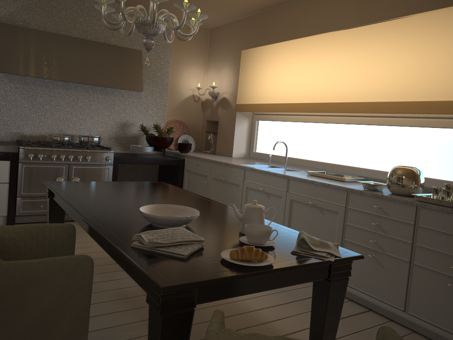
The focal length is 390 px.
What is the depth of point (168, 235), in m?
1.51
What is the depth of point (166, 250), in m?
1.49
